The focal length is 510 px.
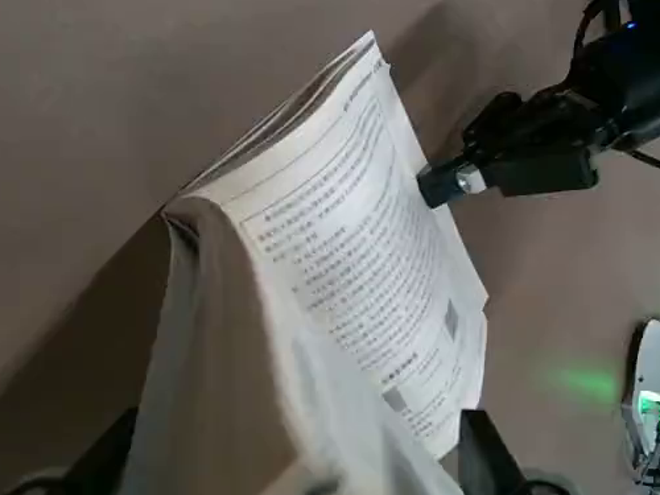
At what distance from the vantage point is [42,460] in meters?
0.197

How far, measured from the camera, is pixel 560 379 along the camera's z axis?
0.564 metres

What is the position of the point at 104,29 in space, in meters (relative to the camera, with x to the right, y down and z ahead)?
(-0.090, -0.087, 0.205)

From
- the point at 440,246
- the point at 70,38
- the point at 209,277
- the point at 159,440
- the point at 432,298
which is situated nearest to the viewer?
the point at 159,440

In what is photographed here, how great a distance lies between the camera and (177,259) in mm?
223

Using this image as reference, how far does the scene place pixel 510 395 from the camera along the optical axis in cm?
47.7

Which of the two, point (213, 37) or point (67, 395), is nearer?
point (67, 395)

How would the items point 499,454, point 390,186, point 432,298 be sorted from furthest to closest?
1. point 432,298
2. point 390,186
3. point 499,454

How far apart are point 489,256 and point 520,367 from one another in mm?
132

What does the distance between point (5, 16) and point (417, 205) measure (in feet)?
0.773

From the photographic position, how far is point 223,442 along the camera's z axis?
5.09 inches

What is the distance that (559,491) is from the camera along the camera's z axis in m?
0.094

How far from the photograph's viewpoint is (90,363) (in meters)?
0.207

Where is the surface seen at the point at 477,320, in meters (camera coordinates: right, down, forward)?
(0.112, 0.055, 0.385)

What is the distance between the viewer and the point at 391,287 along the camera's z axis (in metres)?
0.287

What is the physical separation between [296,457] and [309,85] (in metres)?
0.207

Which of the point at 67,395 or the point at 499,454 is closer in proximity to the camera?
the point at 499,454

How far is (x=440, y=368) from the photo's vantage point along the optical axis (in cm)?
32.3

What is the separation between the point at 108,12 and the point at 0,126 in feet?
0.206

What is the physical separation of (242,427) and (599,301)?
63.1 centimetres

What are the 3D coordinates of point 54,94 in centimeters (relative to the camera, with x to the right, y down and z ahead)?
(-10.4, -5.8, 19.3)

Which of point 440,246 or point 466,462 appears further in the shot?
point 440,246

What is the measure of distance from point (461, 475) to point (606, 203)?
60.7 cm
